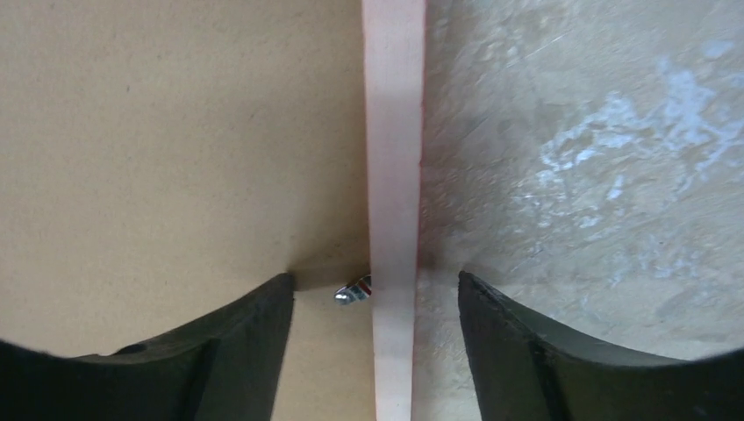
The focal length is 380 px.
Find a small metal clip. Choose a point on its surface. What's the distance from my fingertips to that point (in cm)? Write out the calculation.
Where the fingertips would meet: at (374, 283), depth ≈ 14.8 cm
Small metal clip: at (354, 291), depth ≈ 15.6 cm
Forward = object depth - fingertip depth = 15.6 - 14.8 = 0.8 cm
Right of the fingertips ≈ -0.8 cm
Down from the fingertips ≈ 0.5 cm
Straight-line distance = sqrt(forward^2 + right^2 + down^2) = sqrt(0.8^2 + (-0.8)^2 + 0.5^2) = 1.2 cm
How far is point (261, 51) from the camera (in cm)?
12.1
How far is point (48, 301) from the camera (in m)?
0.186
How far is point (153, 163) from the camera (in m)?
0.145
